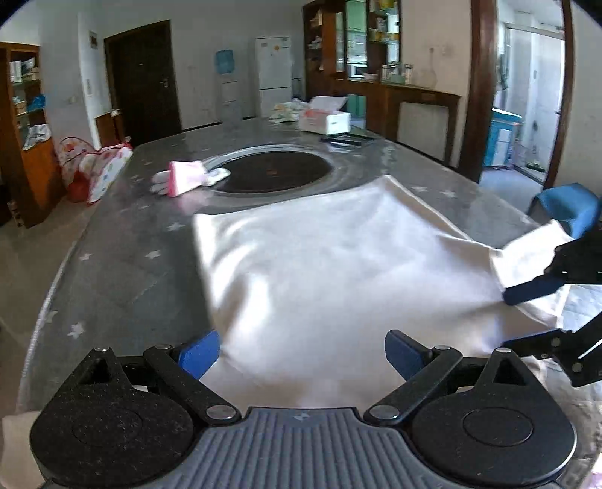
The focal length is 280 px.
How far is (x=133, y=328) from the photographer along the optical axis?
0.204 meters

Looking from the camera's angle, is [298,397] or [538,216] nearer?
[298,397]

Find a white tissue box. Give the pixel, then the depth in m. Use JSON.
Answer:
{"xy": [326, 119], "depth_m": 0.627}

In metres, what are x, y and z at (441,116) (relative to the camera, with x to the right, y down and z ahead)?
(1.170, -1.250, 1.911)

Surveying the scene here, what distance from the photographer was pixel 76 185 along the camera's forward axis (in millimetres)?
2235

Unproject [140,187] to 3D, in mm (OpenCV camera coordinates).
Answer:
(-314, -147, 461)

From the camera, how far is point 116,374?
0.217ft

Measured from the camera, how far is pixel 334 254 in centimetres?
26.5

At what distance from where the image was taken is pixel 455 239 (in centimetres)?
27.2

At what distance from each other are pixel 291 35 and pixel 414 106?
8.588ft

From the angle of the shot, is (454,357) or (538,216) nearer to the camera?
(454,357)

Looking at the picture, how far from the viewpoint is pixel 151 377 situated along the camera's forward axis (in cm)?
7.8

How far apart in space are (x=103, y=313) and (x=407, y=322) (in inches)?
10.70

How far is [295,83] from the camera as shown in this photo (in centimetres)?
366.5

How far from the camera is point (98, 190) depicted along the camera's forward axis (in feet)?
6.821

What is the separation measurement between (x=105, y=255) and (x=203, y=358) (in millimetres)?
277

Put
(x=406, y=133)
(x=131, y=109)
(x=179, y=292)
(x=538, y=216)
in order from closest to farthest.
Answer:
(x=179, y=292)
(x=538, y=216)
(x=406, y=133)
(x=131, y=109)

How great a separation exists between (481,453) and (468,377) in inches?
1.82
